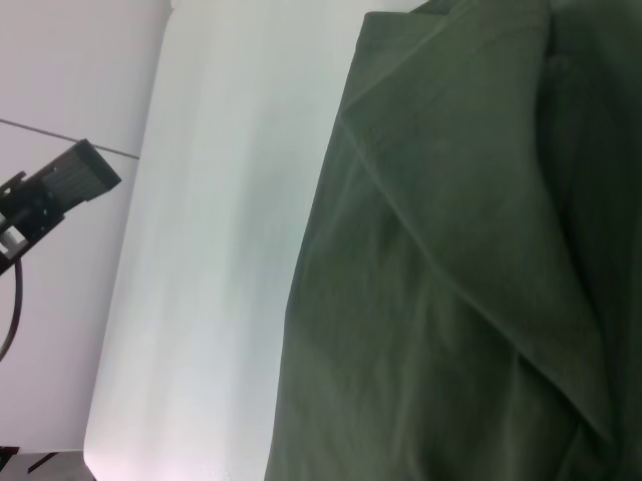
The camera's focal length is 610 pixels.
(1) Need the closer of point x=94, y=372 and point x=595, y=31 to the camera.
Solution: point x=595, y=31
(2) Distance from camera to point x=53, y=27: does it exceed 30 centimetres? Write 1 for yes and 0 for no.
Solution: 1
(3) What's the distance to point x=72, y=398 from the camera position in centimeters? Roughly is fine.
Solution: 82
